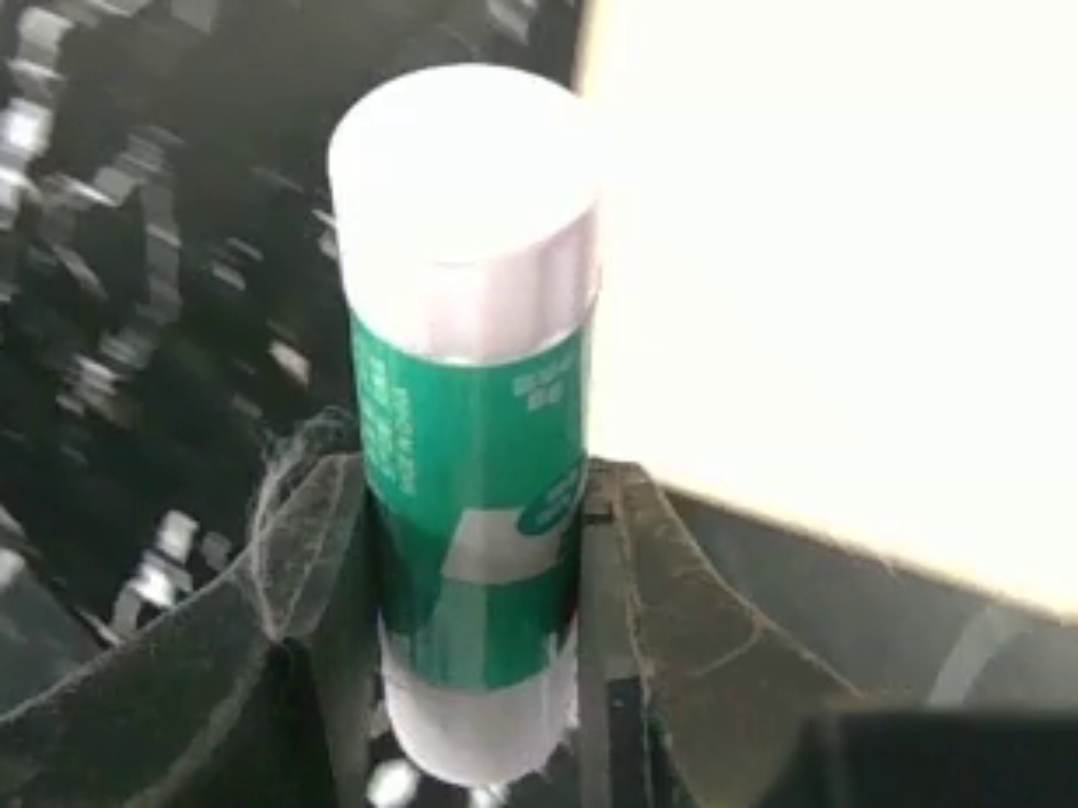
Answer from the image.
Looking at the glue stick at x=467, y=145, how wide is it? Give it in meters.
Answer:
About 0.017 meters.
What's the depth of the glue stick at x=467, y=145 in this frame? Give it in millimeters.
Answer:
About 107 millimeters.
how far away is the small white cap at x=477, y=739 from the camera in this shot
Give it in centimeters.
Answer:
About 14.3 centimeters.
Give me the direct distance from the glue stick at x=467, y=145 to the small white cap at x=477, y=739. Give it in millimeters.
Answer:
About 63 millimeters.
